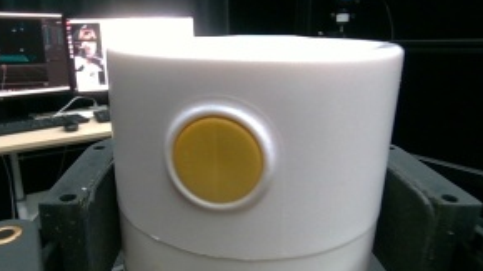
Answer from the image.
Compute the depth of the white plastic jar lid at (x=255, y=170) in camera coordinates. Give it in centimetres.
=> Approx. 5.9 centimetres
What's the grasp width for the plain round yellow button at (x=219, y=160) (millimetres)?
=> Approx. 16 millimetres
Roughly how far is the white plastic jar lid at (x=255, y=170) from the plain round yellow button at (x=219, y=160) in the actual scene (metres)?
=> Approx. 0.006 metres
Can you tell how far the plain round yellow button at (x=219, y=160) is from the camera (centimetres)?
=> Approx. 6.0 centimetres
